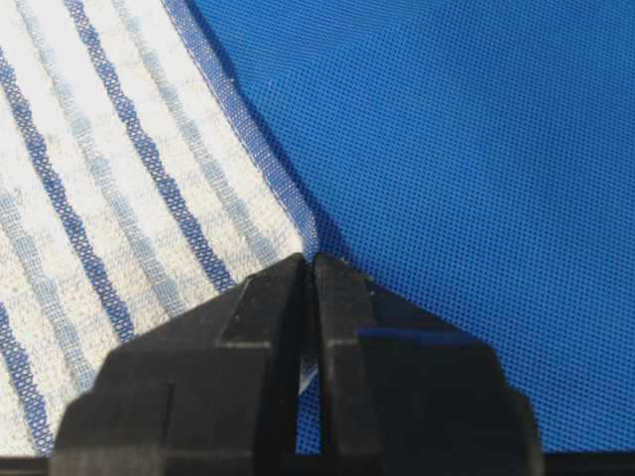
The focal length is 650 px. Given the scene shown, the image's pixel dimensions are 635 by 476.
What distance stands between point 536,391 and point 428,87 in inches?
3.36

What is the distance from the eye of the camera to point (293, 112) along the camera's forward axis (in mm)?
174

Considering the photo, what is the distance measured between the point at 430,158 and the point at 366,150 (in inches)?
0.67

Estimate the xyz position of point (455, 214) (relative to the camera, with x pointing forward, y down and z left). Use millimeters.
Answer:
(168, -8, -37)

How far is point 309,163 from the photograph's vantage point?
0.171m

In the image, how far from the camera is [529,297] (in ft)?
0.537

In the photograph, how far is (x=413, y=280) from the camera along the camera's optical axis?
0.554 feet

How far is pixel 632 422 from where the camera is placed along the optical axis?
15.6 centimetres

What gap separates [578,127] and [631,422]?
7.8 cm

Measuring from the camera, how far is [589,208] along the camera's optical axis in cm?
17.1

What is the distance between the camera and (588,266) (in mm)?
167

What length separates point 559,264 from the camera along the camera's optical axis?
166 millimetres

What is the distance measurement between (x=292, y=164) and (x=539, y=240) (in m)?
0.069

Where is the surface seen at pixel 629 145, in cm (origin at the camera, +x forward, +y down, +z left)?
(17.6, -2.8, -8.7)
